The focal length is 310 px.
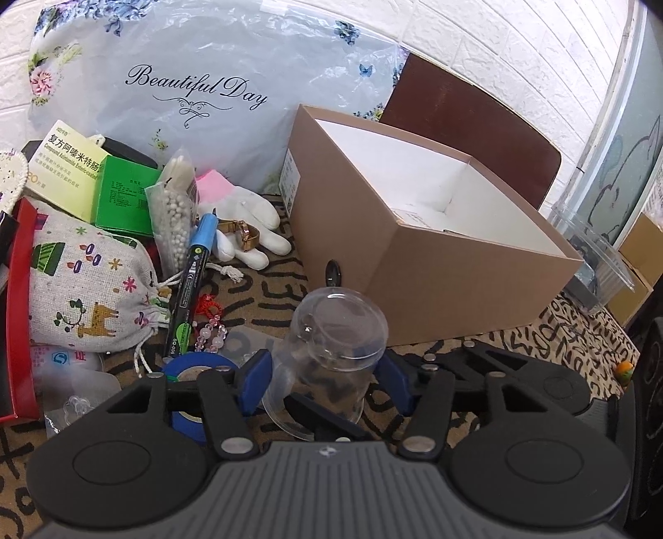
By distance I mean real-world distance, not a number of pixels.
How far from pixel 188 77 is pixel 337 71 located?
0.175 meters

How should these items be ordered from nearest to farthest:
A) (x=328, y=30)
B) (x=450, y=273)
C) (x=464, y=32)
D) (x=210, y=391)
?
(x=210, y=391) < (x=450, y=273) < (x=328, y=30) < (x=464, y=32)

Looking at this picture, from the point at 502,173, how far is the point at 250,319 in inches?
20.72

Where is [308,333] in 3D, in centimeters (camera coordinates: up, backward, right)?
(-2.2, -12.9, -0.8)

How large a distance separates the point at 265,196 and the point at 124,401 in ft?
1.113

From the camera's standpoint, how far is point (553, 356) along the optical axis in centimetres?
30.5

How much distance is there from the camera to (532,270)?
0.228m

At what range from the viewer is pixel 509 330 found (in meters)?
0.323

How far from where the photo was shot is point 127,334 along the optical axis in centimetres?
15.4

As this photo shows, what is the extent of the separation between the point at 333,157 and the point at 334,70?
0.173m

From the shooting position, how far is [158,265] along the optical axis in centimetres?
21.1

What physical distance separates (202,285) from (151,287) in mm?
56

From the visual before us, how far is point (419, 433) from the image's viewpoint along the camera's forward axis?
63 millimetres

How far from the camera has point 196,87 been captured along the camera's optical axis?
273 millimetres

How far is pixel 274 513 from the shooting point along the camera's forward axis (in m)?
0.041

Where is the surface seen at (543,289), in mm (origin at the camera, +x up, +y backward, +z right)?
(-9, -271, 231)

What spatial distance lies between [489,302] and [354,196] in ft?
0.503

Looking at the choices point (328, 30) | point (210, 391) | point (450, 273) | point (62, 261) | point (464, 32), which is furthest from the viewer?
point (464, 32)

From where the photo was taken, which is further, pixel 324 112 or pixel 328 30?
pixel 324 112

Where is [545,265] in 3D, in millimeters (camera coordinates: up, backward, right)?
(14, -230, 200)

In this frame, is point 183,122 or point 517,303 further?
point 183,122

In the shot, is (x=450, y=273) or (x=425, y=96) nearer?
(x=450, y=273)

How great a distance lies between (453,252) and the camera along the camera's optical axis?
177 millimetres
